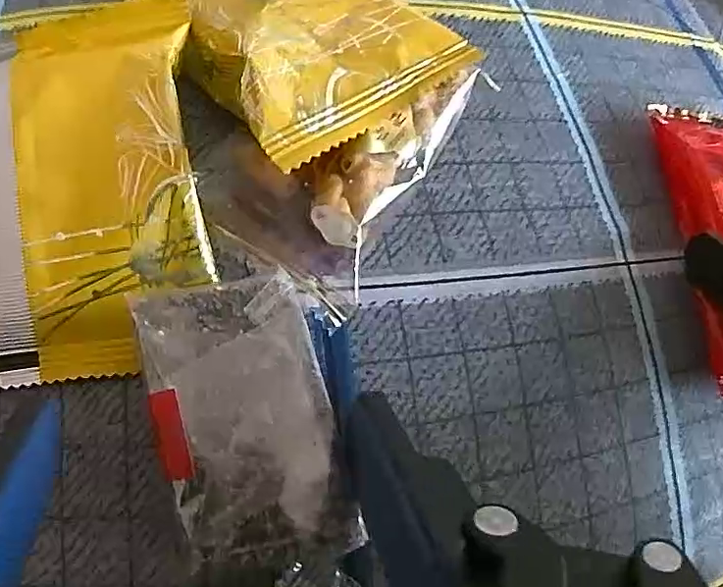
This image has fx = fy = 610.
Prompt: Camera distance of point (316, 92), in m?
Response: Approximately 0.144 m.

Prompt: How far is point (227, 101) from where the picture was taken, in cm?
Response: Approximately 15.0 cm.

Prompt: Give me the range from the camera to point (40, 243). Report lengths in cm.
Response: Approximately 12.9 cm.

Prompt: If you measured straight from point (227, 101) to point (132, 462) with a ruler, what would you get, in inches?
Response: Approximately 3.7 in.

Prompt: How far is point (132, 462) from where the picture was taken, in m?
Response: Approximately 0.131 m.

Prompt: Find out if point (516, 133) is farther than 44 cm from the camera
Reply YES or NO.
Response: NO.

